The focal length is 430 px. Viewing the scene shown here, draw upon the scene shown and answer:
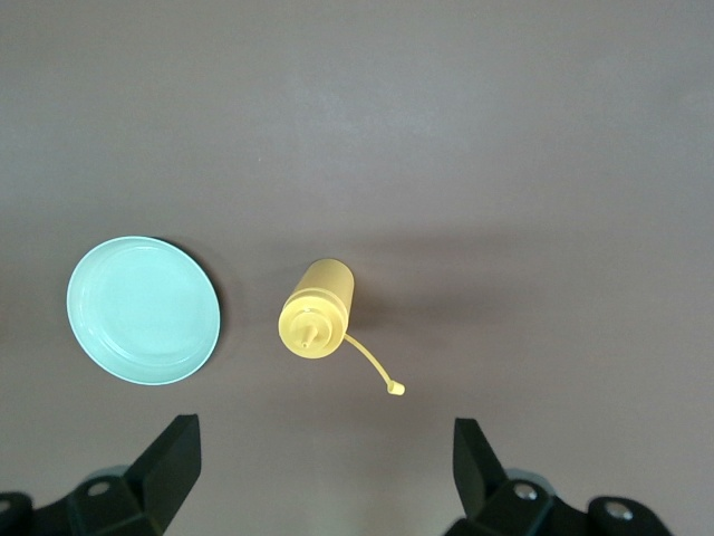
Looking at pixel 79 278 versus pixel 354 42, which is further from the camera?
pixel 79 278

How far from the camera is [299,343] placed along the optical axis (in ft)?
1.279

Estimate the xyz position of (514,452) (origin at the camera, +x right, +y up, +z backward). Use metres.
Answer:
(0.217, -0.256, -0.601)

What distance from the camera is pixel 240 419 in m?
0.605

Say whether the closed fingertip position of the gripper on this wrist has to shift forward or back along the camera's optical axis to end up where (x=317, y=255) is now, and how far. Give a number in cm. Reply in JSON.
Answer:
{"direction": "forward", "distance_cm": 38.4}

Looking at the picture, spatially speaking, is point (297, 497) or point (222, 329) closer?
point (222, 329)

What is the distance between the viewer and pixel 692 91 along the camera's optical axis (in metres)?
0.488

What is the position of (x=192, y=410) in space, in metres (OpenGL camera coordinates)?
(-0.236, -0.197, -0.604)

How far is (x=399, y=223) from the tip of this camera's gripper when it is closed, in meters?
0.393

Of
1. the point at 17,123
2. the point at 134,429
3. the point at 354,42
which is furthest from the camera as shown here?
the point at 134,429

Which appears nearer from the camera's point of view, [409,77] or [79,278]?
[409,77]

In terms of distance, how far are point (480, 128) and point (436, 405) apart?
363 millimetres

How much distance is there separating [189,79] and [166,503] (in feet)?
1.649

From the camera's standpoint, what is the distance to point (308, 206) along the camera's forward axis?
0.534m

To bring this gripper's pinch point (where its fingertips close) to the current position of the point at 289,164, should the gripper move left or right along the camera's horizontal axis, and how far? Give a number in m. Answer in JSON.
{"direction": "left", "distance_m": 0.074}

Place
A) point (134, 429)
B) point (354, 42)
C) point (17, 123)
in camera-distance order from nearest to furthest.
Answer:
point (354, 42)
point (17, 123)
point (134, 429)

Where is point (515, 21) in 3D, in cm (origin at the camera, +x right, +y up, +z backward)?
(17.5, 27.8, -47.9)

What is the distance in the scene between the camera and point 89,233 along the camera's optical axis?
0.552m

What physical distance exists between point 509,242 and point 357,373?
26.0 centimetres

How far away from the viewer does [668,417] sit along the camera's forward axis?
58.1cm

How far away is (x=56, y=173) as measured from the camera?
536 mm

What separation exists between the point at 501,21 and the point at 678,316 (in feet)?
1.399

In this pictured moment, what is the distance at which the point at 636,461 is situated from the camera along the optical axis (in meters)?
0.598

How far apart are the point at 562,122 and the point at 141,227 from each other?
1.743ft

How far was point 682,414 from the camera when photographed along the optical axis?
57.9cm

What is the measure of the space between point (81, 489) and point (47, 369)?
2.042ft

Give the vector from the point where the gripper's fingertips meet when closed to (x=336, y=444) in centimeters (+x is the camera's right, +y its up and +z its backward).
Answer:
(-2.2, -18.7, -44.5)
